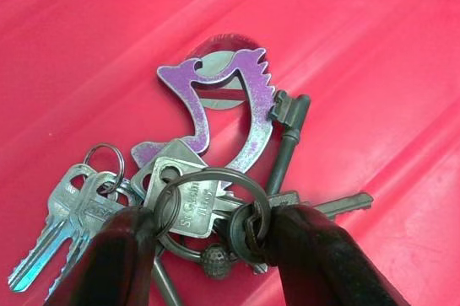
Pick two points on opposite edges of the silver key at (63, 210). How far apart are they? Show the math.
Physical span ~ 4.6 cm
Opposite edges: (23, 291), (86, 165)
Span in the image = sqrt((86 - 23)**2 + (291 - 165)**2) = 141 px
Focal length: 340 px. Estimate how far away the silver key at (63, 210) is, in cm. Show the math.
Depth = focal length * physical span / span in the image = 340 * 4.6 / 141 = 11.1 cm
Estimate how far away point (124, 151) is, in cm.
12.0
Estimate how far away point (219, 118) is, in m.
0.122
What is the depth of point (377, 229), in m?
0.122
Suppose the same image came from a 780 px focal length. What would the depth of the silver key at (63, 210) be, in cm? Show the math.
Depth = focal length * physical span / span in the image = 780 * 4.6 / 141 = 25.4 cm
